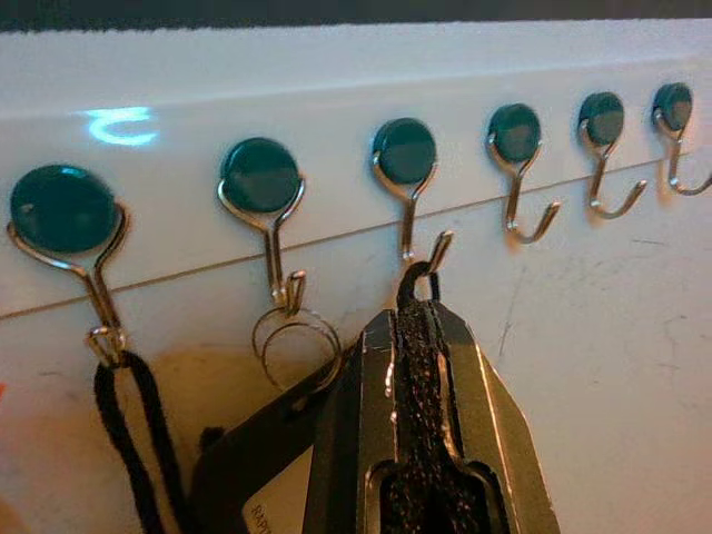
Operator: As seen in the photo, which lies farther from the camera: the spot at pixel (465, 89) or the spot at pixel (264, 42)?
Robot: Of the spot at pixel (465, 89) and the spot at pixel (264, 42), the more remote from the camera is the spot at pixel (465, 89).
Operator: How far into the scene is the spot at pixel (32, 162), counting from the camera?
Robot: Relative to the camera, the spot at pixel (32, 162) sits at a depth of 9.1 centimetres.
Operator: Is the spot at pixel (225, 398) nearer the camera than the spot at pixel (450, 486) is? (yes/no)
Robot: no
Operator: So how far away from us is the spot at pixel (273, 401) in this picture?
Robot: The spot at pixel (273, 401) appears at a camera distance of 11.8 centimetres.
